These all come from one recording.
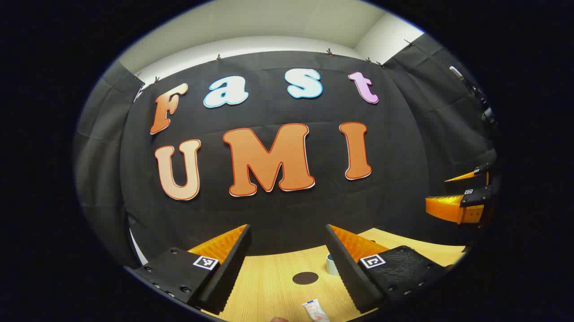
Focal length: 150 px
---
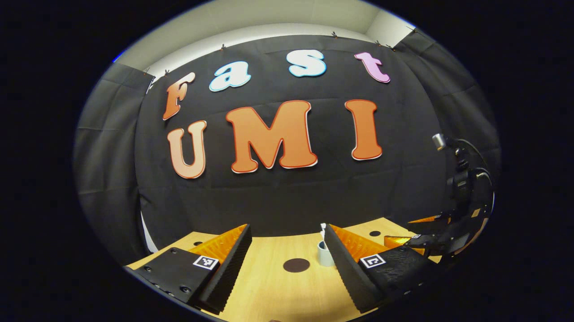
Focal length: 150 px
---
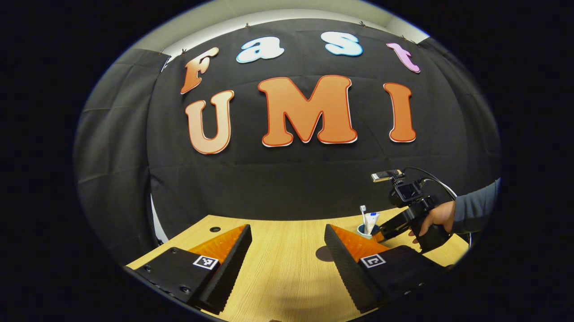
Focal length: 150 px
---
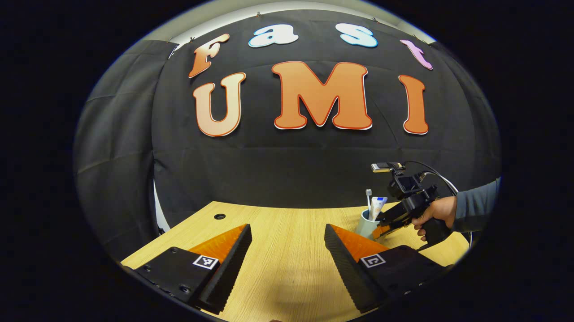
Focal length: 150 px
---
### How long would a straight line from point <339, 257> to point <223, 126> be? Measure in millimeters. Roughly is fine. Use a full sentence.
The segment joining point <339, 257> and point <223, 126> has a length of 676 millimetres.

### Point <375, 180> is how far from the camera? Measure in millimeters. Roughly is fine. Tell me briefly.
The distance between the lens and point <375, 180> is 545 millimetres.

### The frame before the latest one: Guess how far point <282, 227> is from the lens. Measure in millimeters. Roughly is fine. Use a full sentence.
Seen from the camera, point <282, 227> lies at a depth of 609 millimetres.

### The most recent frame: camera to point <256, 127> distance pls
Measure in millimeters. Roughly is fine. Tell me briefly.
Measured from the camera, point <256, 127> is 572 millimetres away.

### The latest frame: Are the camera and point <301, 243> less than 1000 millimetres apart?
Yes

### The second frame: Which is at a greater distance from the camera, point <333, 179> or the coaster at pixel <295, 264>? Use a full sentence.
Of the pair point <333, 179> and the coaster at pixel <295, 264>, the one farther out is point <333, 179>.

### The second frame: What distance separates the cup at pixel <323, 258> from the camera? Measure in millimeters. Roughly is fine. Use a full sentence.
From the lens, the cup at pixel <323, 258> is about 372 millimetres away.

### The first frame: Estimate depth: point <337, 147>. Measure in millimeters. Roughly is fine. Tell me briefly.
Along the camera's viewing axis, point <337, 147> is 623 millimetres out.

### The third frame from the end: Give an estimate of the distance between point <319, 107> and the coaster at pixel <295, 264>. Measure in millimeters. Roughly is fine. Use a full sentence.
The Euclidean distance from point <319, 107> to the coaster at pixel <295, 264> measures 752 millimetres.

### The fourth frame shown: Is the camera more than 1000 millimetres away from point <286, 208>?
No

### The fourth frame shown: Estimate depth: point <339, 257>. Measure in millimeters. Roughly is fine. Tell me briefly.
From the lens, point <339, 257> is about 88 millimetres away.

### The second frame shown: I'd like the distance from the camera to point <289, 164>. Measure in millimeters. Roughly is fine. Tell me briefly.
The depth at point <289, 164> is 608 millimetres.

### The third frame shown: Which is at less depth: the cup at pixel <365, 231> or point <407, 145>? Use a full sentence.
Of the cup at pixel <365, 231> and point <407, 145>, nearest the camera position is the cup at pixel <365, 231>.

